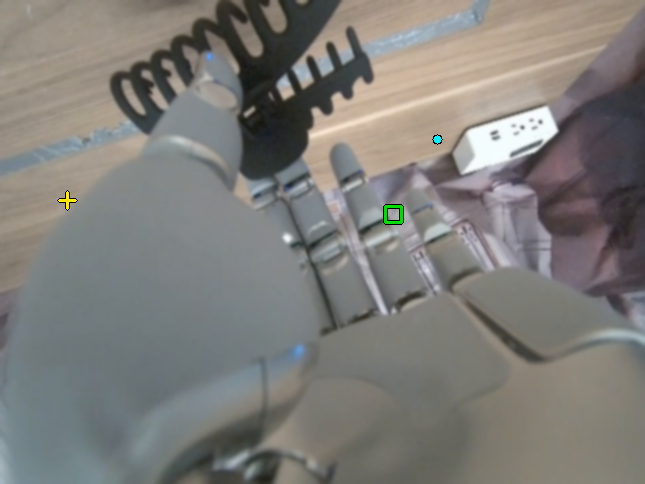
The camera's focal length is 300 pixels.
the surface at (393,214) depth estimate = 537mm
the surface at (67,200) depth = 377mm
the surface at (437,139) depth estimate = 475mm
